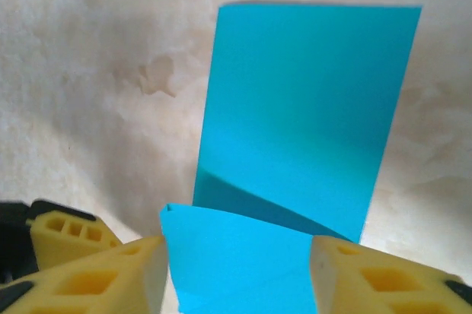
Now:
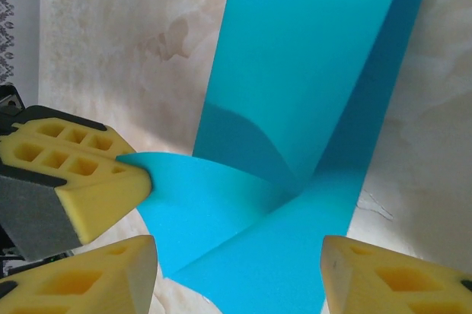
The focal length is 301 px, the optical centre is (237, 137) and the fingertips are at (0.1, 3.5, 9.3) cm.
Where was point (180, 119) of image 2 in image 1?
[167, 156]
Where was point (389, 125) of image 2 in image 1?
[379, 193]
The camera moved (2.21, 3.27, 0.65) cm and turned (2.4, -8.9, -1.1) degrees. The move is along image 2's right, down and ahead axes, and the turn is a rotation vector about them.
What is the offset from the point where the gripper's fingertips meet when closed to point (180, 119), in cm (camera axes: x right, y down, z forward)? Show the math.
Match in image 1: (167, 156)
Lens distortion: small
Without the rotation = (167, 156) rotated by (-2.4, 8.9, 1.1) degrees = (214, 167)
Disparity in y = 167 - 119 = 48 px
Pixels from centre = 167 - 137 = 30 px
Depth = (focal length * move down - pixels from centre * move ahead) / disparity = (301 * 3.27 - 30 * 0.65) / 48 = (984.27 - 19.5) / 48 = 964.77 / 48 = 20.1 cm
Right of the camera = (x - centre x) * depth / focal length = (180 - 237) * 20.1 / 301 = -3.8 cm
Down from the camera = (y - centre y) * depth / focal length = (119 - 137) * 20.1 / 301 = -1.2 cm
Offset = (right, down, depth) - fingertips = (-3.8, -1.2, 20.1) - (0.1, 3.5, 9.3) = (-3.9, -4.7, 10.8) cm
Is that point where the fingertips would close? no
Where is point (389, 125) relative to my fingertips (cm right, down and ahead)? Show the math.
Match in image 1: (379, 193)
Lens distortion: small
Without the rotation = (379, 193) rotated by (-2.4, 8.9, 1.1) degrees = (442, 216)
Disparity in y = 216 - 125 = 91 px
Pixels from centre = 216 - 137 = 79 px
Depth = (focal length * move down - pixels from centre * move ahead) / disparity = (301 * 3.27 - 79 * 0.65) / 91 = (984.27 - 51.35) / 91 = 932.92 / 91 = 10.3 cm
Right of the camera = (x - centre x) * depth / focal length = (389 - 237) * 10.3 / 301 = 5.2 cm
Down from the camera = (y - centre y) * depth / focal length = (125 - 137) * 10.3 / 301 = -0.4 cm
Offset = (right, down, depth) - fingertips = (5.2, -0.4, 10.3) - (0.1, 3.5, 9.3) = (5.1, -3.9, 1.0) cm
Is that point where the fingertips would close? no
